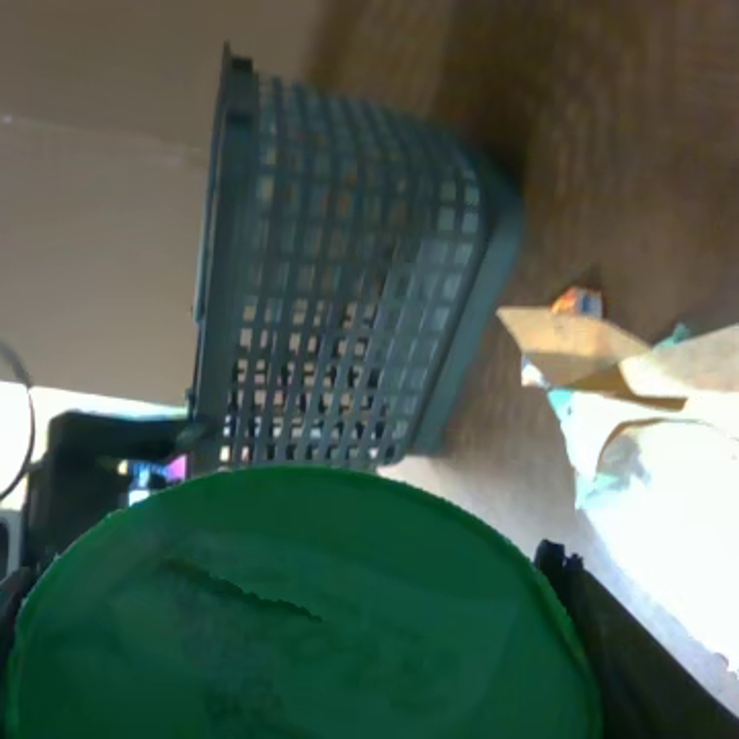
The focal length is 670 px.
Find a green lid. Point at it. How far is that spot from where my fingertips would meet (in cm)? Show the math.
Where the fingertips would meet: pixel (284, 612), depth ≈ 9.5 cm
Green lid: pixel (294, 602), depth ≈ 7.7 cm
Forward = object depth - fingertip depth = 7.7 - 9.5 = -1.8 cm
Right of the fingertips ≈ 0.1 cm
Down from the fingertips ≈ -0.8 cm
Total distance = sqrt(forward^2 + right^2 + down^2) = sqrt((-1.8)^2 + 0.1^2 + (-0.8)^2) = 2.0 cm
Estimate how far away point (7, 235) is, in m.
0.97
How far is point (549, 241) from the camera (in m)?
0.55
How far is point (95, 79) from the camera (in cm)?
87.6
